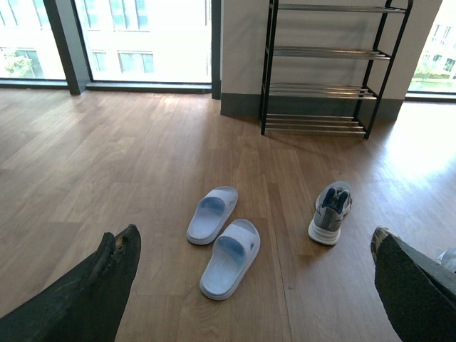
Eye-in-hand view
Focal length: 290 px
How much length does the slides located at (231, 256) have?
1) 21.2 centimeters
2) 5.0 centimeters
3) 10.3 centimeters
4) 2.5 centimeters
1

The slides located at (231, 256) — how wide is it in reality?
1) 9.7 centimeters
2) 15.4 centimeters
1

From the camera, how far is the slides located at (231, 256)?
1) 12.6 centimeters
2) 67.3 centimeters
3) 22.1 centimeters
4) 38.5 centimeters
2

